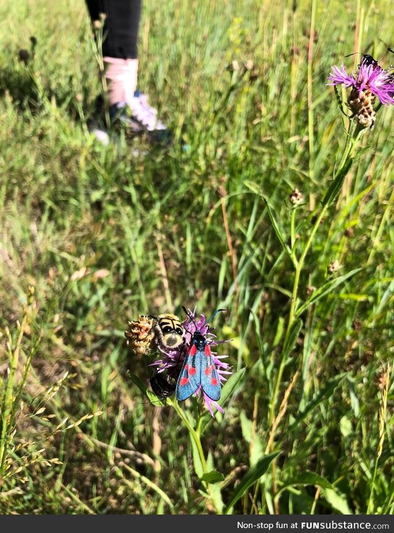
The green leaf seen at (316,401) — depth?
Measured from the camera, the green leaf seen at (316,401) is 28.9 cm away.

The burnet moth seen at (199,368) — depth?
Measured from the camera, the burnet moth seen at (199,368) is 24.3 cm away.

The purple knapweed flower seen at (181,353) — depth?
Measured from the camera, the purple knapweed flower seen at (181,353) is 26.0 cm away.

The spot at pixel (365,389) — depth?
Measured from the camera, the spot at pixel (365,389) is 35.2 cm away.

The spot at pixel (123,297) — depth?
Measured from the camera, the spot at pixel (123,297) is 42.3 cm away.

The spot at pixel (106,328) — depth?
Measured from the camera, the spot at pixel (106,328) is 40.6 cm away.

